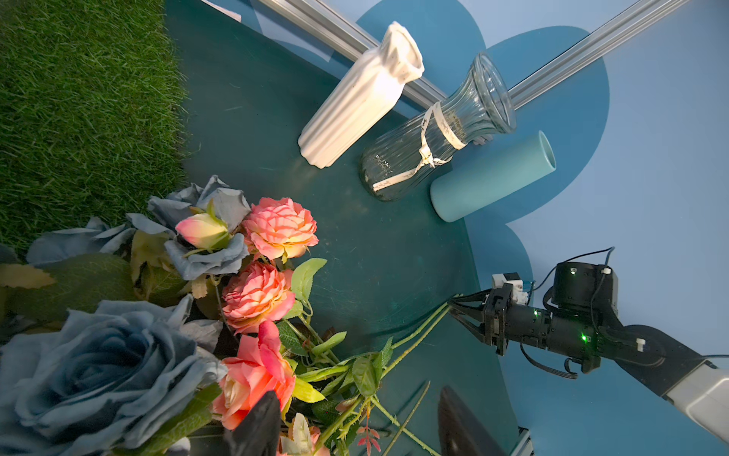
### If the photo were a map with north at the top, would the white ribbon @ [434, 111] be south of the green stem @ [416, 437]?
No.

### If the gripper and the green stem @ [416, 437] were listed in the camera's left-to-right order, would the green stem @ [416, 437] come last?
Yes.

